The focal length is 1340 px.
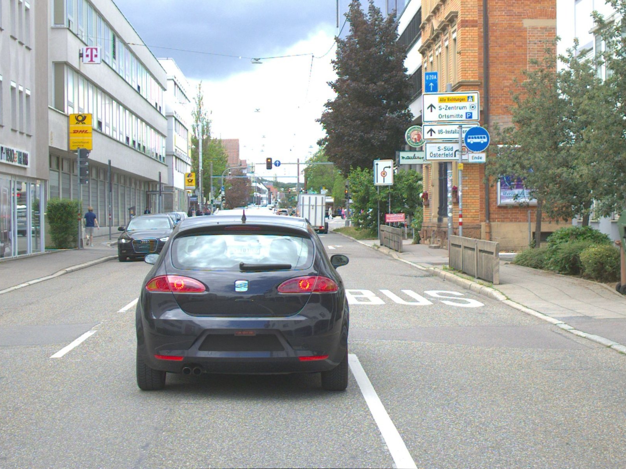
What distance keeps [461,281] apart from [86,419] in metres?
19.5

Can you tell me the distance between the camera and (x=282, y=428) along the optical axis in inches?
361

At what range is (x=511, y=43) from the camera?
136ft

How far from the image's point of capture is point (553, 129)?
27.8 m

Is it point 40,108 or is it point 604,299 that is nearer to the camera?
point 604,299

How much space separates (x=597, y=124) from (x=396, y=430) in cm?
2011

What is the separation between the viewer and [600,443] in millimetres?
8850

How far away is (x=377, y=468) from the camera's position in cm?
787

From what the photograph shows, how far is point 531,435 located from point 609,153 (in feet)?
53.6

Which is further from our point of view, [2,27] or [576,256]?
[2,27]

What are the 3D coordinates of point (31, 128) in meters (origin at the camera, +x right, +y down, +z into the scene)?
(-8.74, -3.26, 41.48)

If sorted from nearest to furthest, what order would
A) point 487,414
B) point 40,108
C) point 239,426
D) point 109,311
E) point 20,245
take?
point 239,426
point 487,414
point 109,311
point 20,245
point 40,108

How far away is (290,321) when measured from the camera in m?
10.1

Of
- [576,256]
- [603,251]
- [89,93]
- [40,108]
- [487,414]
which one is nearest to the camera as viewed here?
[487,414]

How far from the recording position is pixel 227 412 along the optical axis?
32.5 feet

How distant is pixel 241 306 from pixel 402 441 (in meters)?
1.89

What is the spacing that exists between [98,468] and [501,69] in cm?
3503

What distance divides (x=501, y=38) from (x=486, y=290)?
1802 centimetres

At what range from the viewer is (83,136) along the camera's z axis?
59609 millimetres

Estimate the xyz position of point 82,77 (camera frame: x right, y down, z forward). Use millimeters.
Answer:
(-10650, -7224, 61807)

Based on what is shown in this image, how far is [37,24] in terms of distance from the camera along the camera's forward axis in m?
42.3

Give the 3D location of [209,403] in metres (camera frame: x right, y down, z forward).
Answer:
(-0.79, 1.28, 10.22)

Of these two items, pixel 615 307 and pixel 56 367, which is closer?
pixel 56 367
